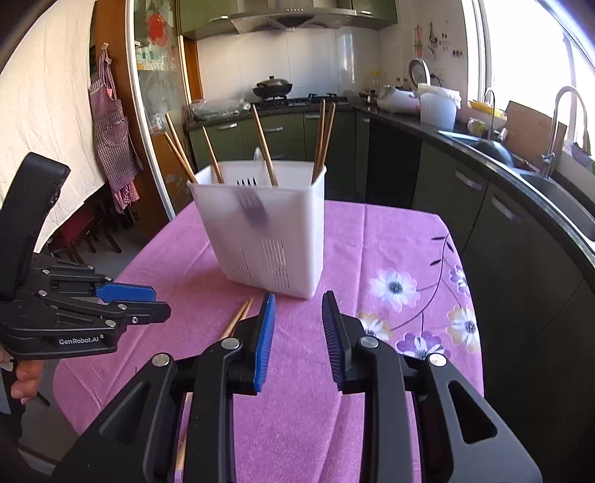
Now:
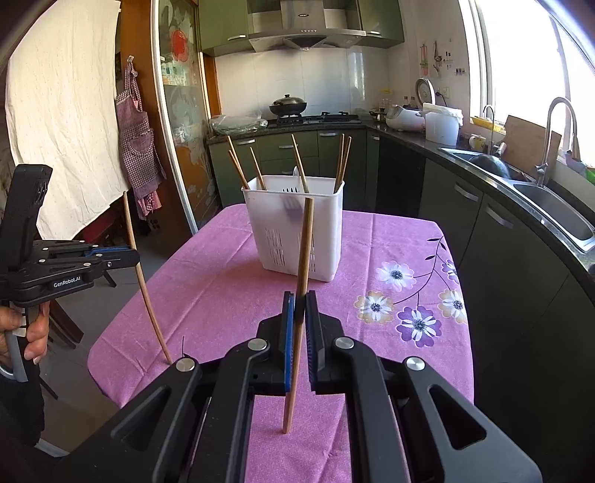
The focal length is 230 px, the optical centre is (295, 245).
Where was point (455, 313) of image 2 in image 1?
[467, 338]
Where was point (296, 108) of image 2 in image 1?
[281, 90]
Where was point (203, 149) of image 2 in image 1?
[183, 135]
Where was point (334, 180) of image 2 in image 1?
[311, 166]
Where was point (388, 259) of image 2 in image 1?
[384, 266]
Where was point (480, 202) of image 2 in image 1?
[484, 192]
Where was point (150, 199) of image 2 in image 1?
[127, 191]
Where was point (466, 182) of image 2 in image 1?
[469, 168]
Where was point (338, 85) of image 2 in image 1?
[327, 66]
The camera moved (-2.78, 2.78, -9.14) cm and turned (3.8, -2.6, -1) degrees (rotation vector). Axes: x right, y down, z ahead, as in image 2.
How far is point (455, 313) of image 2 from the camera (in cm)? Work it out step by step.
Match in image 1: (467, 338)
Lens distortion: too large to triangulate
Depth ≈ 28.2 cm
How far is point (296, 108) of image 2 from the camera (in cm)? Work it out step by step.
Match in image 1: (281, 90)
Lens distortion: too large to triangulate
Depth ≈ 167.7 cm
